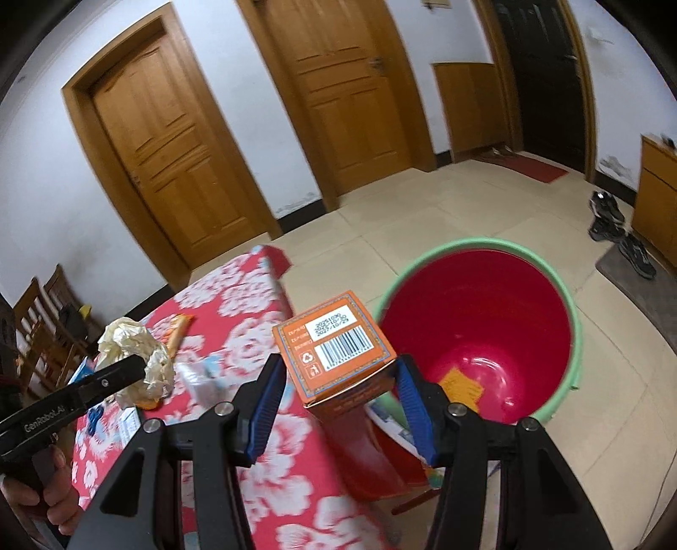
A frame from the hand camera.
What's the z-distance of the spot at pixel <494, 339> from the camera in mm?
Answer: 387 millimeters
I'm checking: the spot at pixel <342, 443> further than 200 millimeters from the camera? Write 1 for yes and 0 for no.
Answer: 1
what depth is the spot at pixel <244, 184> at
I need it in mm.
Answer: 1516 millimeters
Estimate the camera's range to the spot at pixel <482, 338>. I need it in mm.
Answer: 403 millimeters
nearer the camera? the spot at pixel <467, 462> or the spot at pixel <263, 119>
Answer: the spot at pixel <467, 462>
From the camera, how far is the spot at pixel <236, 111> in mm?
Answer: 1210 millimeters
